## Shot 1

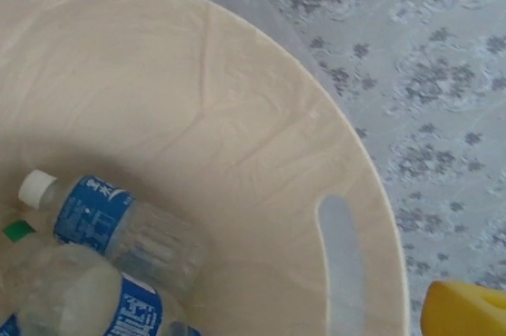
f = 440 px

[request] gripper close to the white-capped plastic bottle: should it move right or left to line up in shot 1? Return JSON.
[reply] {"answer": "left"}
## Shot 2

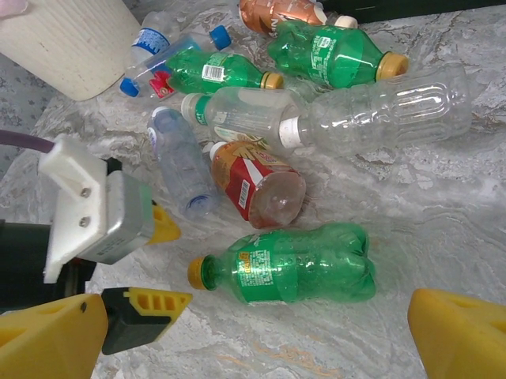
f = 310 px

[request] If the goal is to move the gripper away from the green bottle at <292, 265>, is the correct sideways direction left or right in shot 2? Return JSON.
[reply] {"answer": "left"}
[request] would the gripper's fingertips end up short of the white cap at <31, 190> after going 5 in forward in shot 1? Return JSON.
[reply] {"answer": true}
